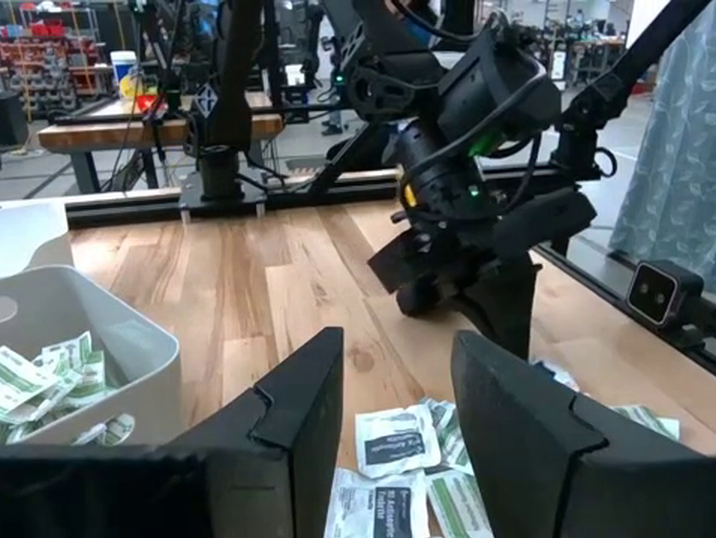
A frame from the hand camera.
Operator: 7 centimetres wide hole, the squarish white packet at x=396, y=439 pass or not
Return a boolean.
Robot: True
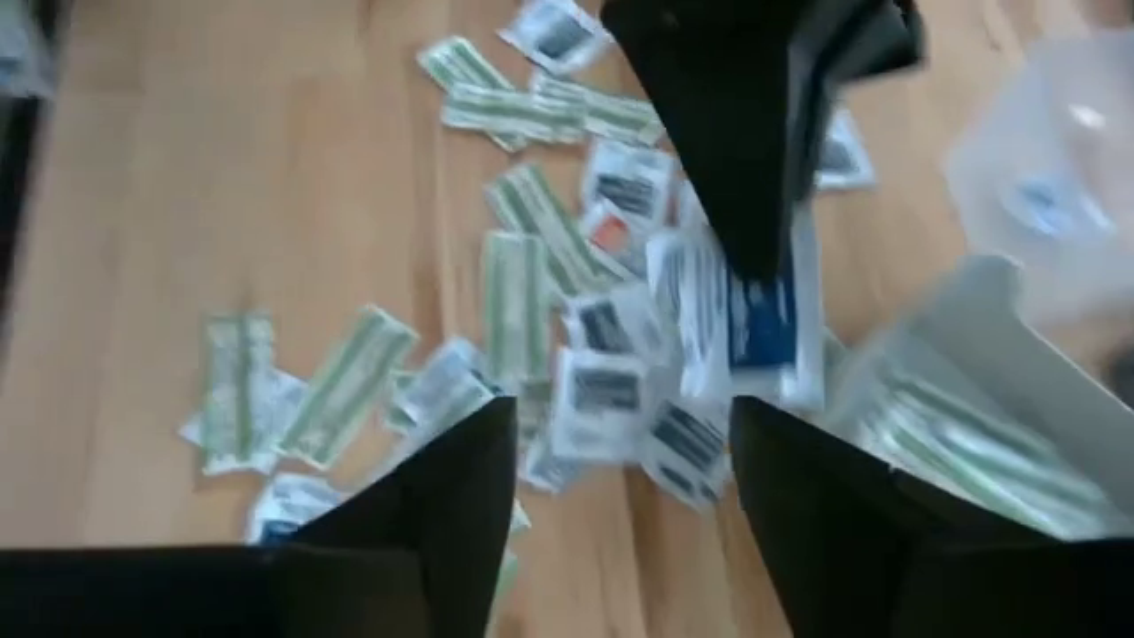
Operator: 2 centimetres wide hole, the green-and-white strip packet at x=351, y=378 pass or not
Return a boolean.
Robot: False
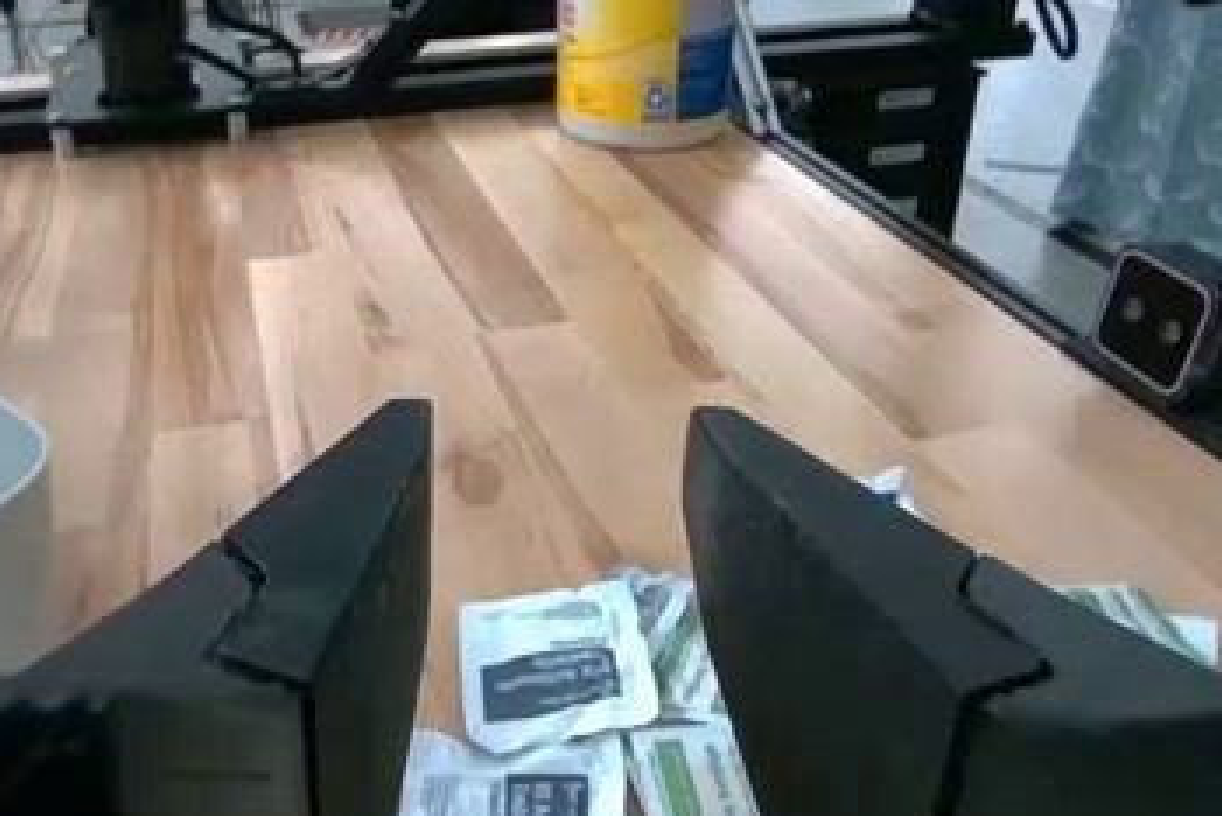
Operator: 3 centimetres wide hole, the white wipe packet at x=554, y=663 pass or not
Return a boolean.
Robot: False
